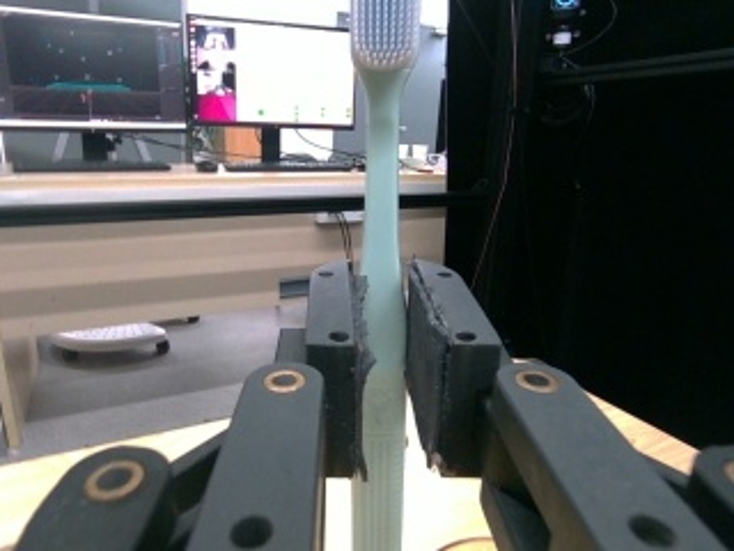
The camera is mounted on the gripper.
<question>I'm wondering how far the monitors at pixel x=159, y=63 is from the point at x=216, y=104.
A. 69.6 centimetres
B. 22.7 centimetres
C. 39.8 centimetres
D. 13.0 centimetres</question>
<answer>B.</answer>
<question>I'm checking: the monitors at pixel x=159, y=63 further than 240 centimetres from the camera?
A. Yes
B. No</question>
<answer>B.</answer>
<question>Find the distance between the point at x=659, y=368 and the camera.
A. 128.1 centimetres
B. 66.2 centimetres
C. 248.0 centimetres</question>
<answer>A.</answer>
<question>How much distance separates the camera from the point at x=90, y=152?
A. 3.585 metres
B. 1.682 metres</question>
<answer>B.</answer>
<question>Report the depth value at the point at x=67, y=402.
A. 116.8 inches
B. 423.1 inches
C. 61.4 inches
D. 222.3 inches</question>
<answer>C.</answer>
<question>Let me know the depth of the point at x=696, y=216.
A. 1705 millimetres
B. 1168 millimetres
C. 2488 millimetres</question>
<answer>B.</answer>
